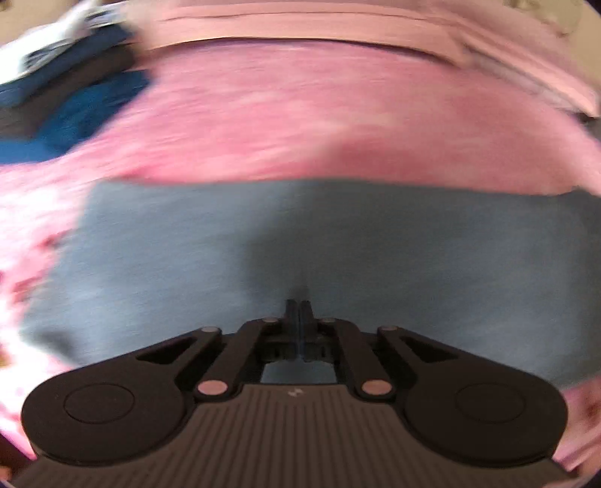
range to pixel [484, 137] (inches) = 12.8
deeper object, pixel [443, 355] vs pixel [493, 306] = pixel [493, 306]
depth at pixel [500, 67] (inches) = 19.3
